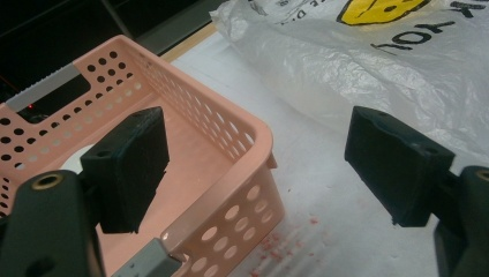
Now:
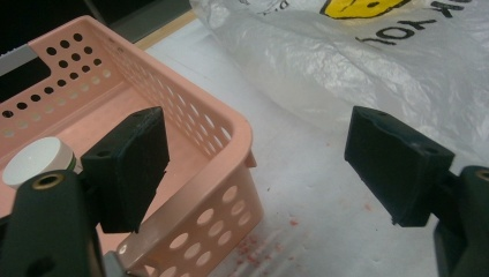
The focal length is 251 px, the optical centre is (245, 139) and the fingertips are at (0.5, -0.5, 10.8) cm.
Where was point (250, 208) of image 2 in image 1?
[272, 206]
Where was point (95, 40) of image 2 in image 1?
[128, 57]
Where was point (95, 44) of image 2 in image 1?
[127, 60]
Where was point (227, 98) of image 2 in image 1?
[247, 106]
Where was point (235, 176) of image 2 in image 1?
[258, 176]
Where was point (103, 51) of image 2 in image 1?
[135, 66]
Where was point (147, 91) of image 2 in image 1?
[174, 101]
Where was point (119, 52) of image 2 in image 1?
[149, 66]
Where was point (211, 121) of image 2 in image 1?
[235, 127]
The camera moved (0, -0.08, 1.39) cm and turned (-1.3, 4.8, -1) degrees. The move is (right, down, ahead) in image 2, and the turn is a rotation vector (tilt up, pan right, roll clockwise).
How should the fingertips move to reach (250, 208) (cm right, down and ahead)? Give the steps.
Match in image 1: (272, 206)
Lens distortion: small
With the camera's turn undone = (272, 206) rotated by (1.3, -4.8, 1) degrees = (250, 200)
Disparity in y = 200 - 208 = -8 px, too small to triangulate
Depth: about 14.1 cm
Right of the camera = (x - centre x) * depth / focal length = (250 - 245) * 14.1 / 251 = 0.3 cm
Down from the camera = (y - centre y) * depth / focal length = (208 - 139) * 14.1 / 251 = 3.9 cm
Offset = (right, down, depth) - fingertips = (0.3, 3.9, 14.1) - (0.5, -0.5, 10.8) = (-0.2, 4.4, 3.3) cm
Would closing now pinch that exact spot? no
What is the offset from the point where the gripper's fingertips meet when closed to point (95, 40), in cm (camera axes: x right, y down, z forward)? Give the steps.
Match in image 1: (128, 57)
Lens distortion: small
With the camera's turn undone = (128, 57) rotated by (1.3, -4.8, 1) degrees = (102, 45)
Disparity in x = 102 - 95 = 7 px, too small to triangulate
Depth: about 28.0 cm
Right of the camera: about -16.9 cm
Down from the camera: about -11.1 cm
Offset = (right, down, depth) - fingertips = (-16.9, -11.1, 28.0) - (0.5, -0.5, 10.8) = (-17.4, -10.6, 17.2) cm
Would closing now pinch that exact spot? no
